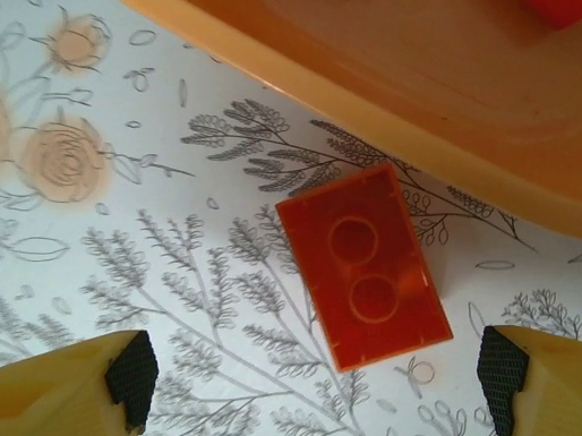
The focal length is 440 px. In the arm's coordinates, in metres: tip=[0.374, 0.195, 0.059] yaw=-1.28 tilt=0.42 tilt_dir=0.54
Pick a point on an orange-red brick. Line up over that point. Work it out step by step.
Orange-red brick: pixel (364, 266)
Going straight down, the gripper lands at: (326, 314)
Gap right in the picture ≈ 0.010 m
Gap up in the picture ≈ 0.013 m
Picture right, in the arm's axes = (cos(yaw), sin(yaw)) = (cos(-1.28), sin(-1.28)) = (0.287, -0.958)
Picture up, in the arm's axes = (-sin(yaw), cos(yaw)) = (0.958, 0.287)
Move = gap right × picture right + gap up × picture up = 0.010 × (0.287, -0.958) + 0.013 × (0.958, 0.287) = (0.015, -0.006) m
Target = tip + move = (0.374, 0.195) + (0.015, -0.006) = (0.389, 0.189) m
Length of the move = √(0.015² + (-0.006)²) = 0.016 m
Lined up before moving (within 0.02 m)? 0.016 < 0.02, so yes
